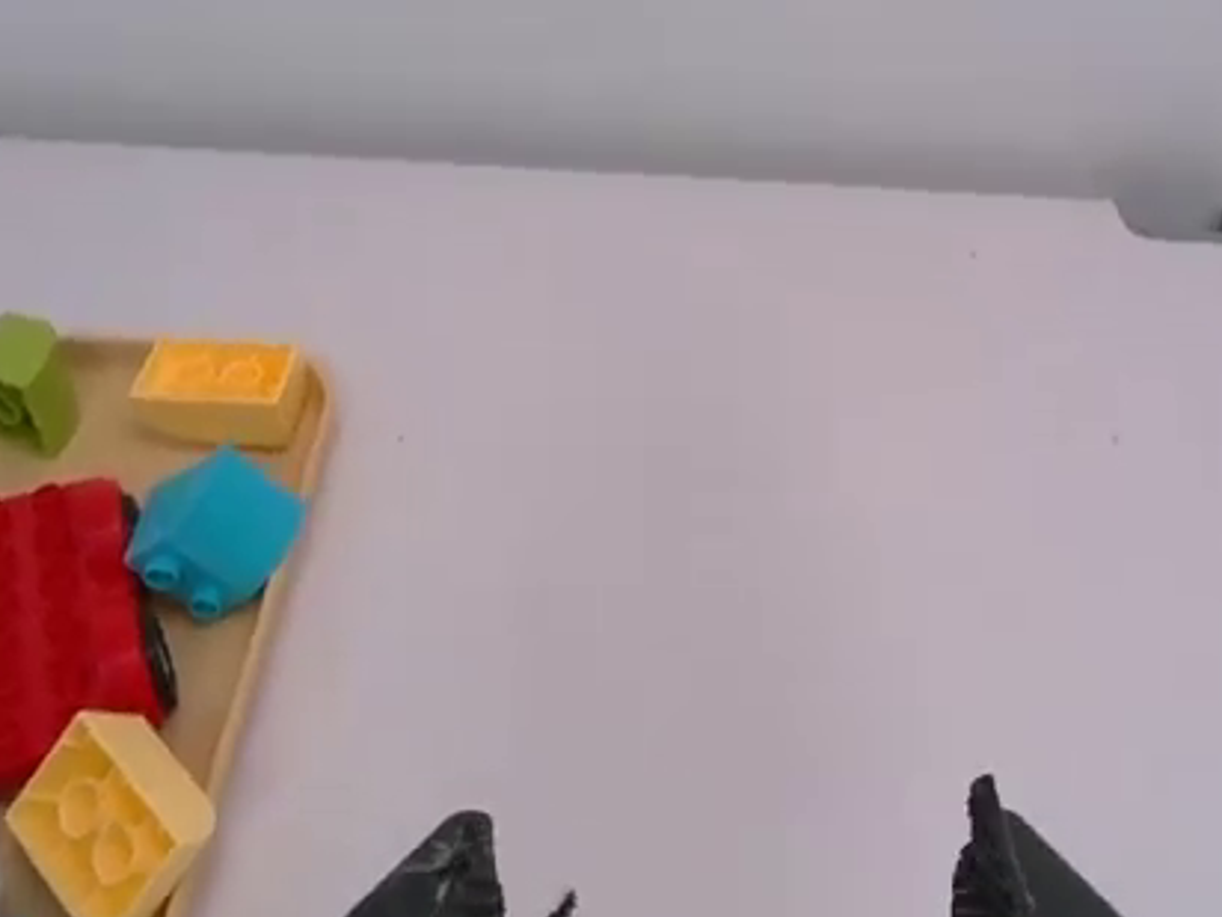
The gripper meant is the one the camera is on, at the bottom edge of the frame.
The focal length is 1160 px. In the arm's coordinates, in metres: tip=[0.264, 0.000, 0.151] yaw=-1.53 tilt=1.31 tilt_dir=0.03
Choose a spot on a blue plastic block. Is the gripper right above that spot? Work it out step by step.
Blue plastic block: pixel (220, 520)
Spot straight below the gripper: below the image
Error right in the image ≈ -0.134 m
Error up in the image ≈ 0.186 m
Image right, in the arm's axes = (cos(yaw), sin(yaw)) = (cos(-1.53), sin(-1.53)) = (0.041, -0.999)
Image up, in the arm's axes = (-sin(yaw), cos(yaw)) = (0.999, 0.041)
Move = error right * image right + error up * image up = -0.134 * (0.041, -0.999) + 0.186 * (0.999, 0.041) = (0.180, 0.141) m
Goal = tip + move = (0.264, 0.000) + (0.180, 0.141) = (0.444, 0.141) m
Length of the move = sqrt(0.180^2 + 0.141^2) = 0.229 m
Lined up (within 0.02 m)? 0.229 >= 0.02, so no
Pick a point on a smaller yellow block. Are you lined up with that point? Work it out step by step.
Smaller yellow block: pixel (108, 817)
Spot straight below the gripper: below the image
Error right in the image ≈ -0.133 m
Error up in the image ≈ 0.097 m
Image right, in the arm's axes = (cos(yaw), sin(yaw)) = (cos(-1.53), sin(-1.53)) = (0.041, -0.999)
Image up, in the arm's axes = (-sin(yaw), cos(yaw)) = (0.999, 0.041)
Move = error right * image right + error up * image up = -0.133 * (0.041, -0.999) + 0.097 * (0.999, 0.041) = (0.091, 0.137) m
Goal = tip + move = (0.264, 0.000) + (0.091, 0.137) = (0.355, 0.137) m
Length of the move = sqrt(0.091^2 + 0.137^2) = 0.164 m
Lined up (within 0.02 m)? 0.164 >= 0.02, so no
